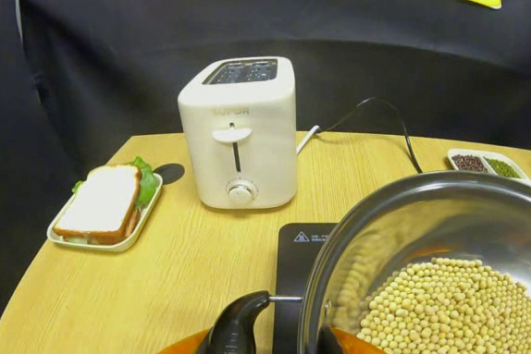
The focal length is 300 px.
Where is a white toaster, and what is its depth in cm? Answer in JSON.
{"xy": [239, 119], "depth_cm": 26.2}
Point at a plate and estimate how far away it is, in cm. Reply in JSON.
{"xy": [57, 239], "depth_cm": 28.2}
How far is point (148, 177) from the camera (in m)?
0.356
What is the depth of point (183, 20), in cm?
40.8
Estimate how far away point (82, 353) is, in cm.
19.7
